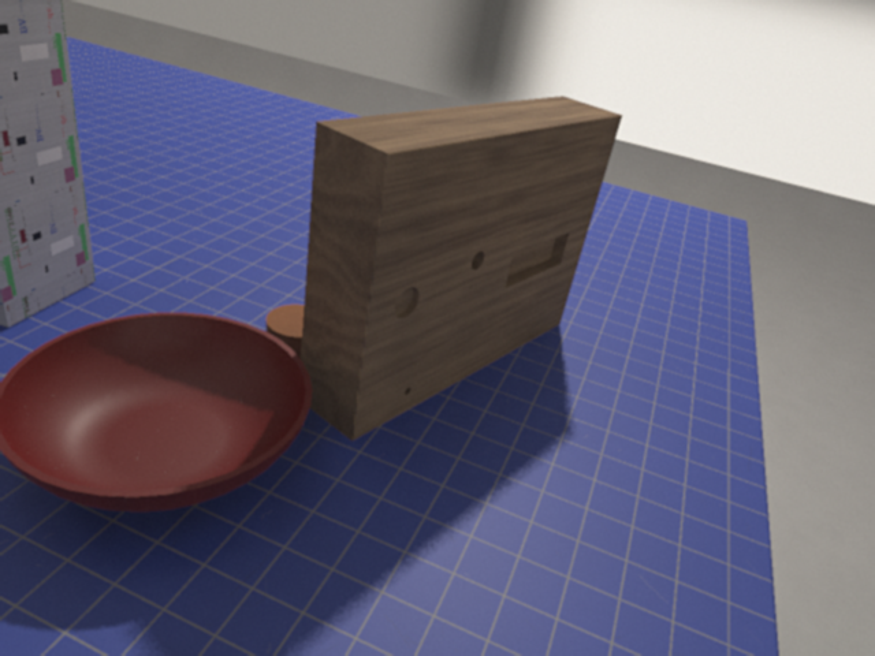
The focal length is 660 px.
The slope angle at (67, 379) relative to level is 49°.
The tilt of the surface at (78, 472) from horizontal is 27°.
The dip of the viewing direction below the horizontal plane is 31°.
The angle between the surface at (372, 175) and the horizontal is 90°.
